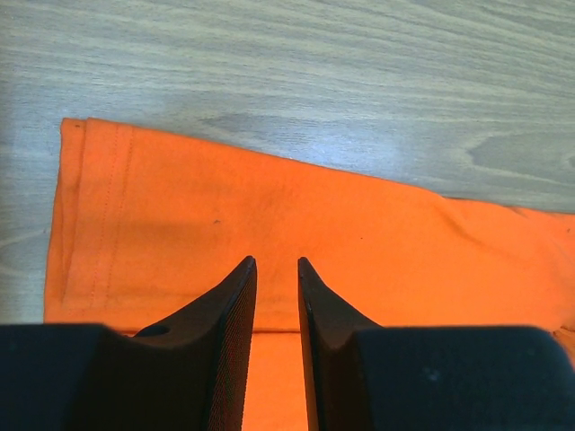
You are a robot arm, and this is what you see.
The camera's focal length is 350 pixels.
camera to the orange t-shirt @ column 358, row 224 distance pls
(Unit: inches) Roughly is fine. 9
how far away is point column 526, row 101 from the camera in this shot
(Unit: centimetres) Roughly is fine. 27
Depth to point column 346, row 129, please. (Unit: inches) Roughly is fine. 9
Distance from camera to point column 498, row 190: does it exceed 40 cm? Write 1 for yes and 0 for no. 0
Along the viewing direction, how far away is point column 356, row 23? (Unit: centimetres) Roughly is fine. 21
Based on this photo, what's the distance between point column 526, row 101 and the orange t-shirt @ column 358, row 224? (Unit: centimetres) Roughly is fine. 17
